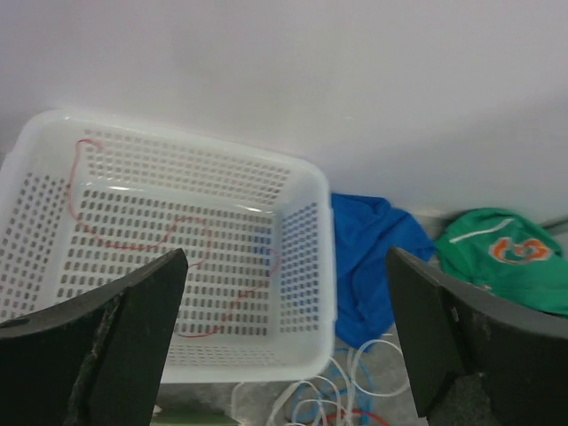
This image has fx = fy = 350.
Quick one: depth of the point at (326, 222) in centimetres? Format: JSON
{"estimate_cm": 44.2}
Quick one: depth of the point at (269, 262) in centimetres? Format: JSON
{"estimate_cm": 50.0}
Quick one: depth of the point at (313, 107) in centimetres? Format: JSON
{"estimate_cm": 37.9}
